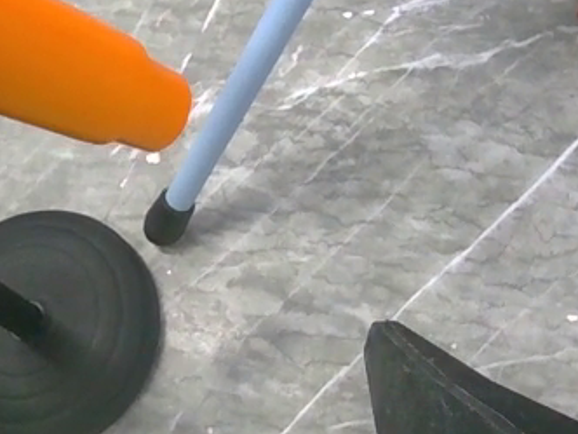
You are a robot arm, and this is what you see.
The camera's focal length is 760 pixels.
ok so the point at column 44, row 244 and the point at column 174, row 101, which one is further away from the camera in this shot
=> The point at column 44, row 244.
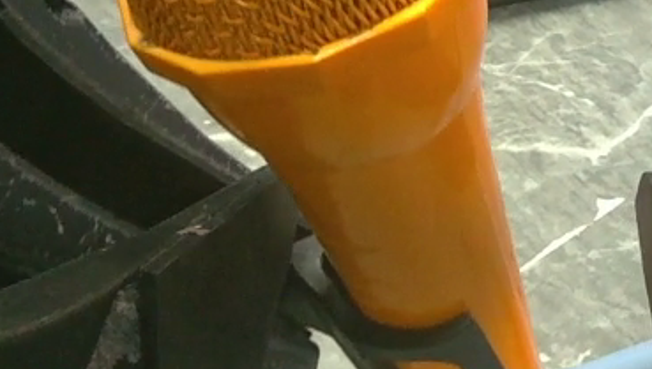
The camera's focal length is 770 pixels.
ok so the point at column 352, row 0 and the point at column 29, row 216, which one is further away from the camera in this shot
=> The point at column 29, row 216.
